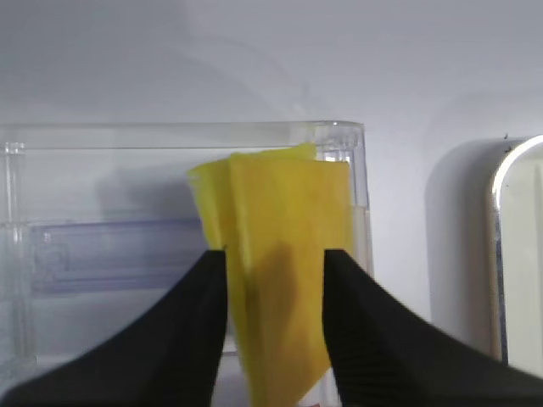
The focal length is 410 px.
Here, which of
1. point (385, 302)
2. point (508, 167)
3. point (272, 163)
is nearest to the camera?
point (385, 302)

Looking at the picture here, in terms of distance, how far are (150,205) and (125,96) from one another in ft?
0.190

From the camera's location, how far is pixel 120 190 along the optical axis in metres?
0.214

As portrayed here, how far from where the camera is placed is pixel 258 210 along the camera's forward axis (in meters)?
0.131

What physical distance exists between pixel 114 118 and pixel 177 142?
0.114 feet

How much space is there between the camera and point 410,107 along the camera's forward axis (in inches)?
8.26

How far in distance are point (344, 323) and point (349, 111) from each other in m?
0.138

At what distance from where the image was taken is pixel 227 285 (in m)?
0.123

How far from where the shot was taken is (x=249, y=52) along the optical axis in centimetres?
21.3

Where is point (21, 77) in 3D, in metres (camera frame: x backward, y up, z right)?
(-0.217, 0.055, -0.130)

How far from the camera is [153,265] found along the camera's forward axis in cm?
21.3

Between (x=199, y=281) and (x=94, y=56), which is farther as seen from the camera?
(x=94, y=56)

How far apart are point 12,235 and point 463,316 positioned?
0.763 feet

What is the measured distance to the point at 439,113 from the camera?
8.23 inches

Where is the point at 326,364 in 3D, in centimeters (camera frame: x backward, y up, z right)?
(-15.0, -6.5, 1.9)

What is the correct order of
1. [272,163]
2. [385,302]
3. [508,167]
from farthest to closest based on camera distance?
[508,167], [272,163], [385,302]

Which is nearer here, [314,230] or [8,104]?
[314,230]

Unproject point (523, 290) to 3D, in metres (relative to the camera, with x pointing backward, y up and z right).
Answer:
(-0.205, -0.052, 0.123)

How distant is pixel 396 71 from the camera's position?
210mm

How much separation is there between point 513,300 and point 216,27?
0.201 metres

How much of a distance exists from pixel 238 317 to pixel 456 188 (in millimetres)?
136

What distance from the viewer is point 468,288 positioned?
208 mm

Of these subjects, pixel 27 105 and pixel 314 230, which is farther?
pixel 27 105
